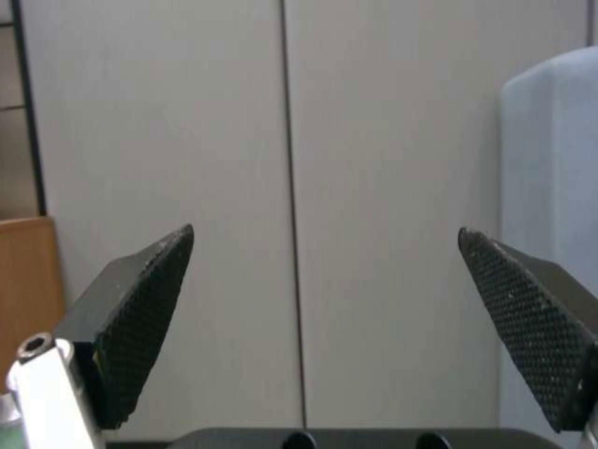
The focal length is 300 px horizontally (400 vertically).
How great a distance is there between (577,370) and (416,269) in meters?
0.45

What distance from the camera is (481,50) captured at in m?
0.45

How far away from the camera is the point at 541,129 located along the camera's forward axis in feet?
1.19

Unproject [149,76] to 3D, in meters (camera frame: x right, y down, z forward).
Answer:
(-0.242, -0.178, 0.484)

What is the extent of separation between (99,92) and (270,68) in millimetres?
285

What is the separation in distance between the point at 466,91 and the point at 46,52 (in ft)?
2.23

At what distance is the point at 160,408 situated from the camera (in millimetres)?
559

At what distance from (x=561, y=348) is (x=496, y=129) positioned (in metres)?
0.47

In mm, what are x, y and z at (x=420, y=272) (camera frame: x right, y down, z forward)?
(202, 61, 501)

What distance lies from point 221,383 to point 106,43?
0.47m

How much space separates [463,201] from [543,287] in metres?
0.44

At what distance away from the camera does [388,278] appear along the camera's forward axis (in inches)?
19.91

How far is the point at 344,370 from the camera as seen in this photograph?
53.0 centimetres

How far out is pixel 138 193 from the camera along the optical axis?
51.3cm

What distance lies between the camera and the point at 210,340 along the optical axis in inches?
21.13

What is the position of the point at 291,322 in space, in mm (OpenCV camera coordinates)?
(-14, 128, 525)

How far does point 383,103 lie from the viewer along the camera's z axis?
0.47 meters

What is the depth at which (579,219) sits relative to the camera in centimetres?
36.1
